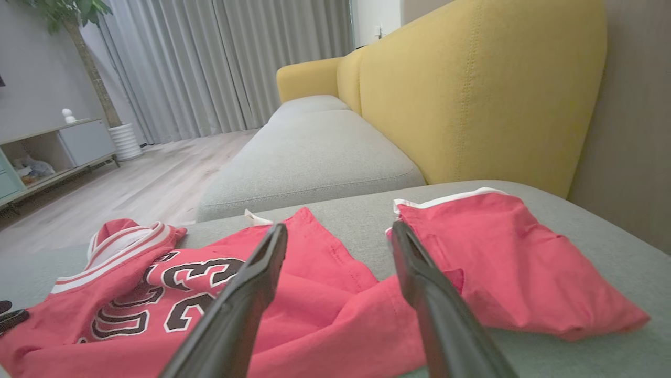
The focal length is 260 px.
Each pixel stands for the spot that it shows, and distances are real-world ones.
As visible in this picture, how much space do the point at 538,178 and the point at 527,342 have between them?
495mm

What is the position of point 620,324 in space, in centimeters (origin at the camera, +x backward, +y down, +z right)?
(-16.7, 7.9, 19.6)

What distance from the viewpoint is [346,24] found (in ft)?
9.906

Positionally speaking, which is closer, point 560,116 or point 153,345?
point 153,345

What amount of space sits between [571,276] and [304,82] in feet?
8.877

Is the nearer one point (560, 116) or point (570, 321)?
point (570, 321)

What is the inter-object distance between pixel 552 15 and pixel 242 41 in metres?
3.405

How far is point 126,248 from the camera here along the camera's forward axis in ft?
0.890

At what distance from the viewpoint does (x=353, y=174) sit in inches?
23.65

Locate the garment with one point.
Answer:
[325,319]

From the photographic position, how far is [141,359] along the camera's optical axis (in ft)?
0.589

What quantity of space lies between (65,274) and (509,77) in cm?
74.3

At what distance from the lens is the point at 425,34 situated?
0.589 metres

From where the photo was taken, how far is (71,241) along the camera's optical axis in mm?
1243

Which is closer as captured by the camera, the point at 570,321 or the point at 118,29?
the point at 570,321

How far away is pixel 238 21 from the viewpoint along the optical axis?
291.0cm

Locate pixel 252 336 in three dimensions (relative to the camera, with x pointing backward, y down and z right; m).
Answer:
(-0.071, 0.035, -0.023)

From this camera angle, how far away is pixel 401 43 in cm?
74.2
